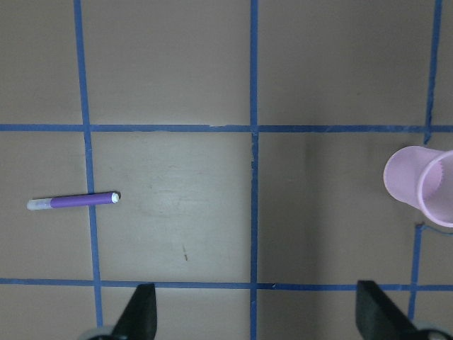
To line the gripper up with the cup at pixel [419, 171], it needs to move 20.7 cm to the right.
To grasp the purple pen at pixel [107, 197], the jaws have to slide left.
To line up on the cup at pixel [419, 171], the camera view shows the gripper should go up.
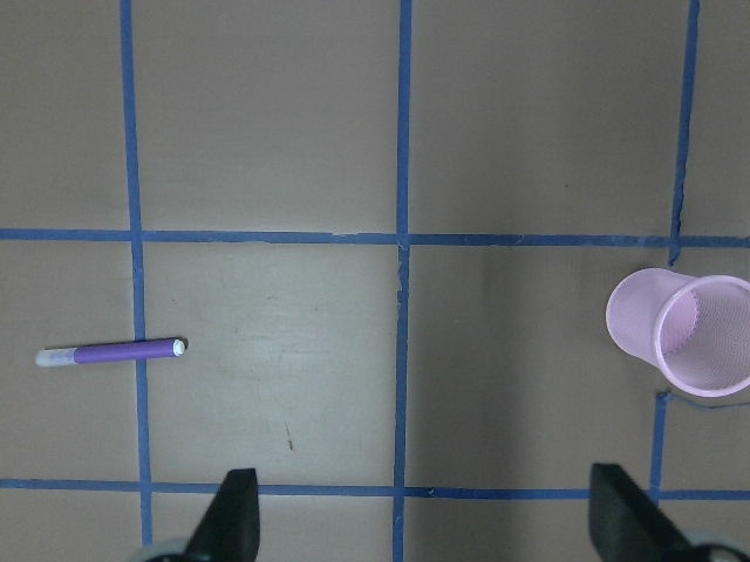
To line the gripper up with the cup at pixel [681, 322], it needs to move 26.1 cm to the right.
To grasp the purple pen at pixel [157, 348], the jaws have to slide left.
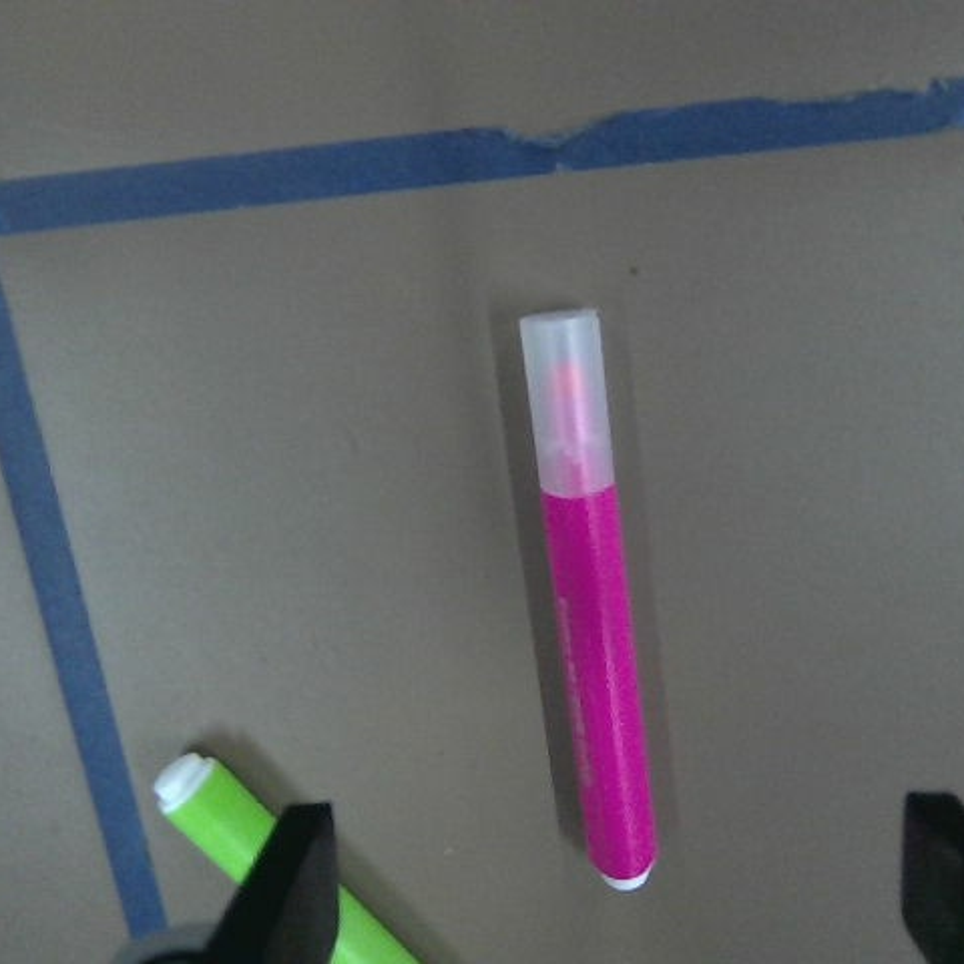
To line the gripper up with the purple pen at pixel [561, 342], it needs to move 0.9 cm to the left.
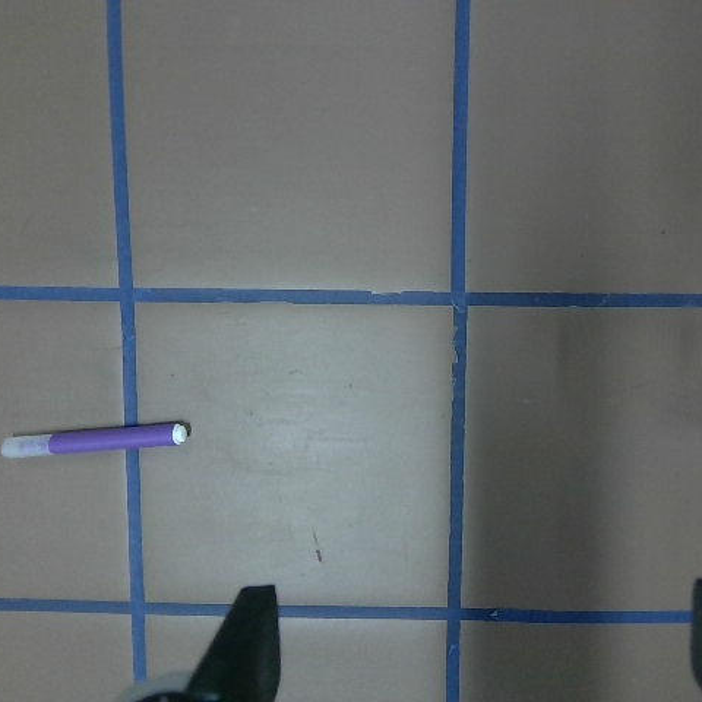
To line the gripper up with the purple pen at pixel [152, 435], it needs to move 21.1 cm to the left.
